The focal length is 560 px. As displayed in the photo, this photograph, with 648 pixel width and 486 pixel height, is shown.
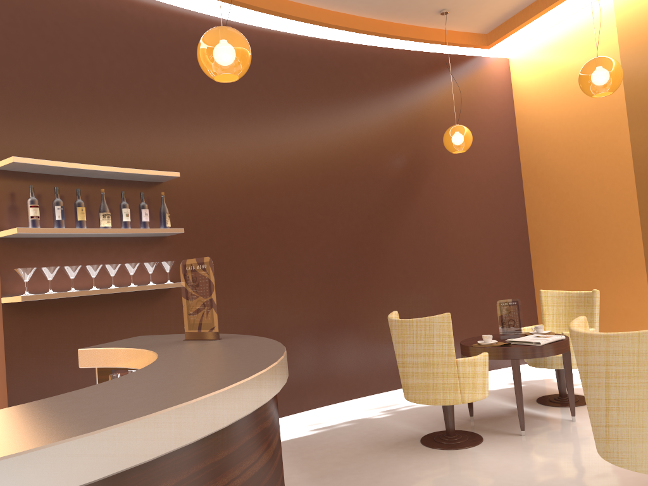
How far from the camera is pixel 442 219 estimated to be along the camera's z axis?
6.32m

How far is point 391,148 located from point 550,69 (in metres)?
2.03

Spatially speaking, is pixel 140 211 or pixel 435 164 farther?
pixel 435 164

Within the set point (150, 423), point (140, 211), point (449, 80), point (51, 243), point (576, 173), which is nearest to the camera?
point (150, 423)

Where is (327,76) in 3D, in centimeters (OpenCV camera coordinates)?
(4, -172, 580)

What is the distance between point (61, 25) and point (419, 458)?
13.4ft

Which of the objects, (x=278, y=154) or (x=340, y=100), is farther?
(x=340, y=100)

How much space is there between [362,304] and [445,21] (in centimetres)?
322

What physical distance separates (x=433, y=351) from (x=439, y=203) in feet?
8.65

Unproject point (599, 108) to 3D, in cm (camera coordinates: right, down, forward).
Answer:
(281, -137, 572)

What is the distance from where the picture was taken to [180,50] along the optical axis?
485cm

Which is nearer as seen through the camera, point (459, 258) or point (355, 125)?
point (355, 125)

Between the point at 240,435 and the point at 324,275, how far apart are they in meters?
3.94

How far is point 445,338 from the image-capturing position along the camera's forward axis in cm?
402

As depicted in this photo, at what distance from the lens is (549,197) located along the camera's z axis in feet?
21.1

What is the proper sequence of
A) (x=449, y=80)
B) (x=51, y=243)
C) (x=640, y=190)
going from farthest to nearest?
(x=449, y=80)
(x=640, y=190)
(x=51, y=243)

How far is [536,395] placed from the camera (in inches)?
217

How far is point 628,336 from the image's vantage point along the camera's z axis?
249 cm

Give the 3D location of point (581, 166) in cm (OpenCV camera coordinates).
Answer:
(274, -82, 598)

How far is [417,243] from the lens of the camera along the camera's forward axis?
242 inches

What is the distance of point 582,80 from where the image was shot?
4120 millimetres

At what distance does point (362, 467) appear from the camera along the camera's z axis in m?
3.94

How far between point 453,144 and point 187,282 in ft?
12.0
